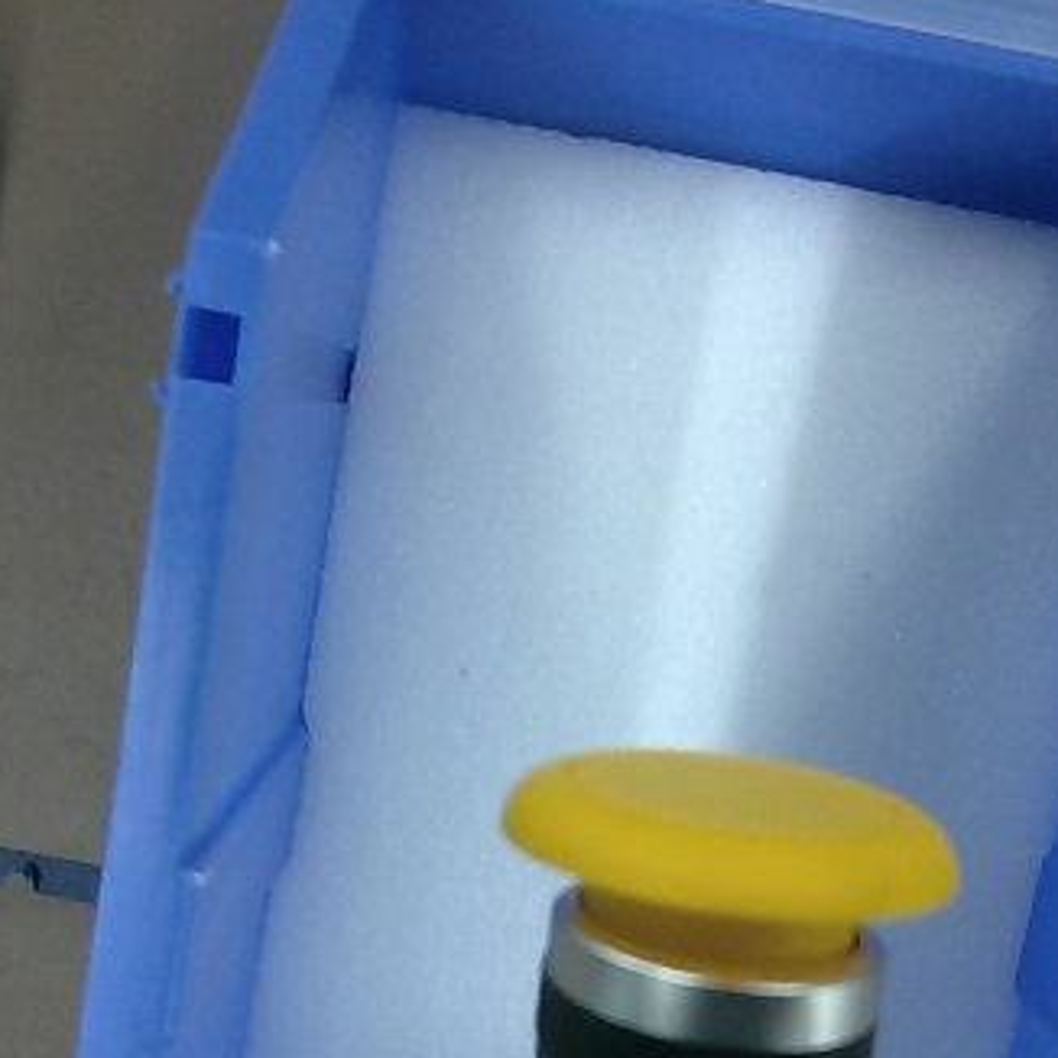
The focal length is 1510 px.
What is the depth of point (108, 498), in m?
0.361
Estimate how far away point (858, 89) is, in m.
0.295
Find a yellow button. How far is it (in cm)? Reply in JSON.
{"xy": [744, 864], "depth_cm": 13.8}
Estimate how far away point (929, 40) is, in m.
0.282
